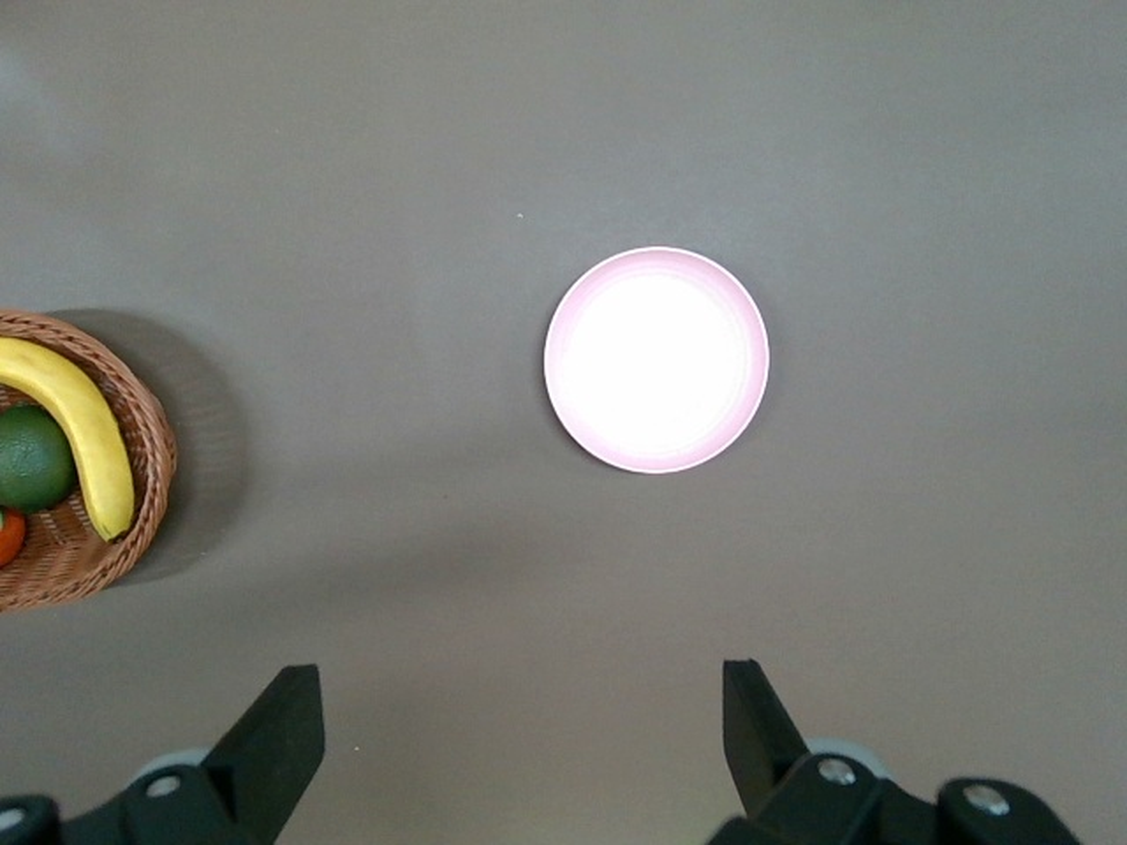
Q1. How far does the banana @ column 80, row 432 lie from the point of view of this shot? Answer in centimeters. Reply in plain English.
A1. Close to 55.2 cm.

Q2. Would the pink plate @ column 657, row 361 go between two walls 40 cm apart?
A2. Yes.

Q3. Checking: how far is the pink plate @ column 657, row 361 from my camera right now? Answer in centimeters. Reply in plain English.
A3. It's 61.5 cm away.

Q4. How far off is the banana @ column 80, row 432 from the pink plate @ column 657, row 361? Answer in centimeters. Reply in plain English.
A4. Roughly 48.8 cm.

